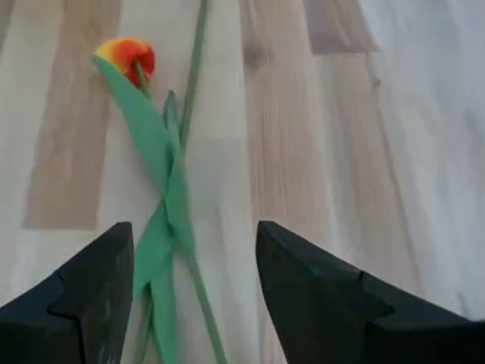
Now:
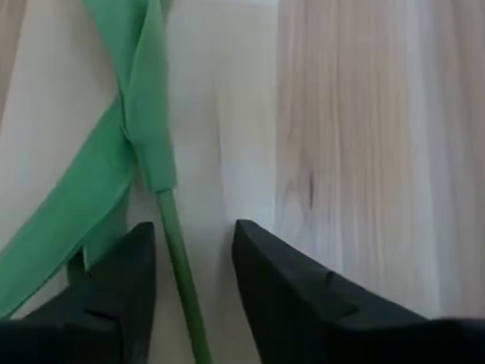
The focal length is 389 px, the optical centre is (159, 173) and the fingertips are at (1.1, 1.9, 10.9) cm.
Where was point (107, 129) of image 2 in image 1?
[157, 221]
